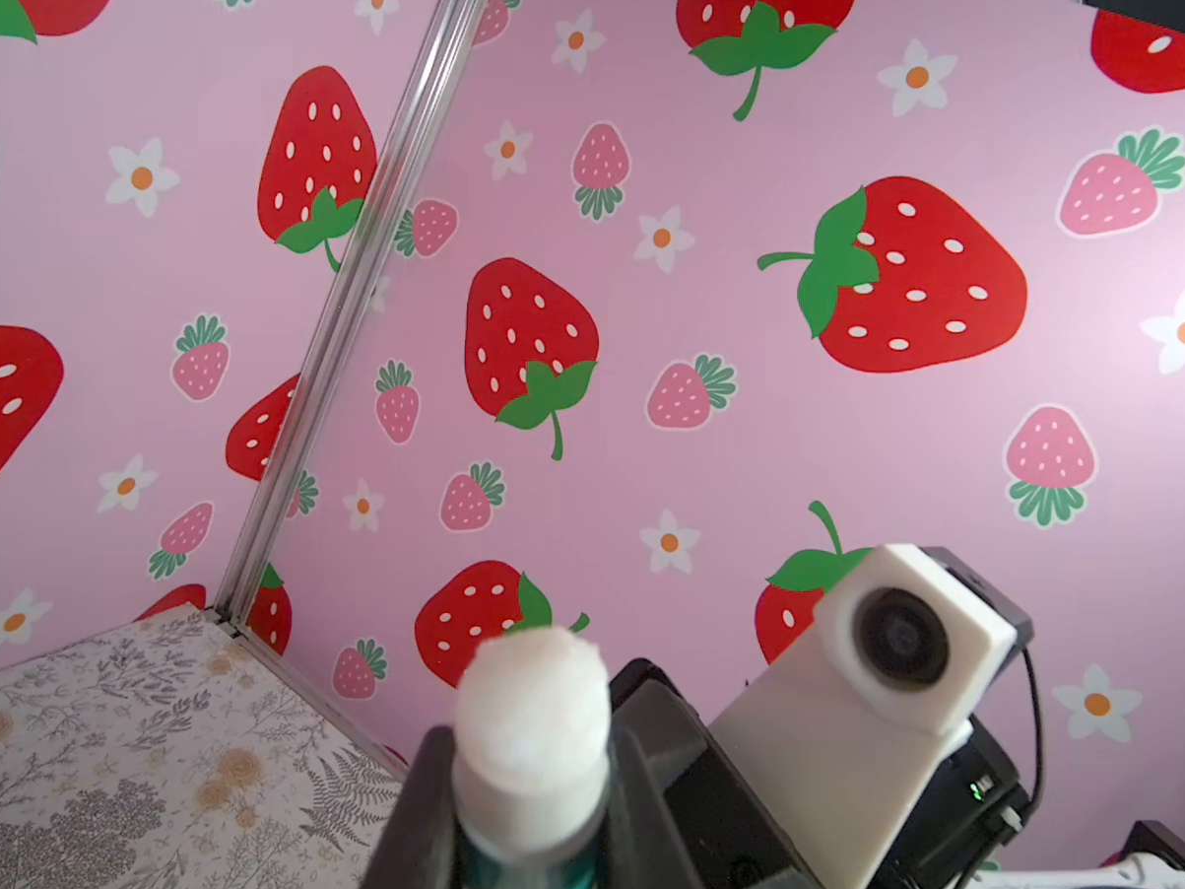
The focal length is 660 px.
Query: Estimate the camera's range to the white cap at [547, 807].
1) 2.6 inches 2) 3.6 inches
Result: 1
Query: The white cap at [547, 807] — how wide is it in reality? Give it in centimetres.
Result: 1.6 centimetres
